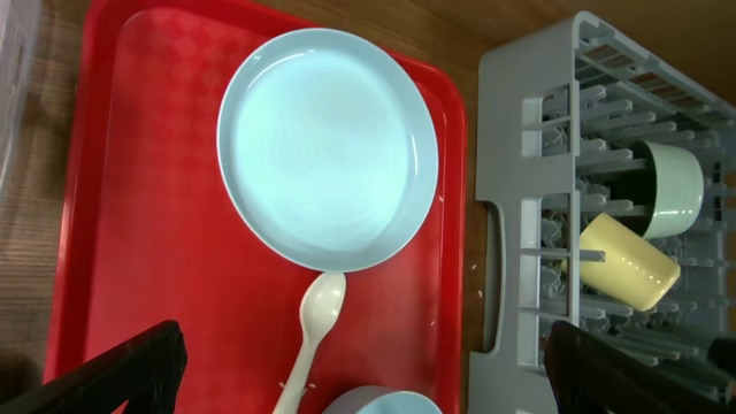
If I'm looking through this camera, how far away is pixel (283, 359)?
27.2 centimetres
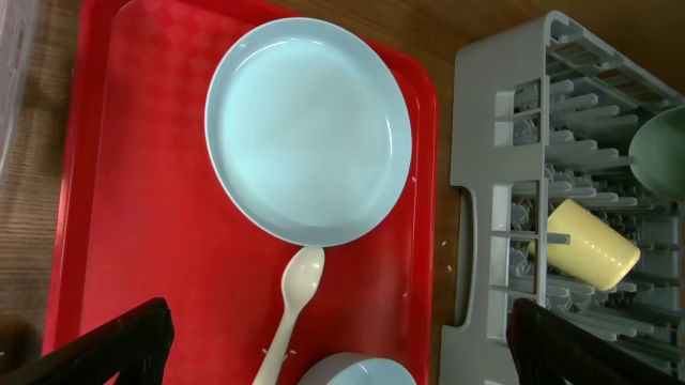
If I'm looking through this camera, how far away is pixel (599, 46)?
34.0 centimetres
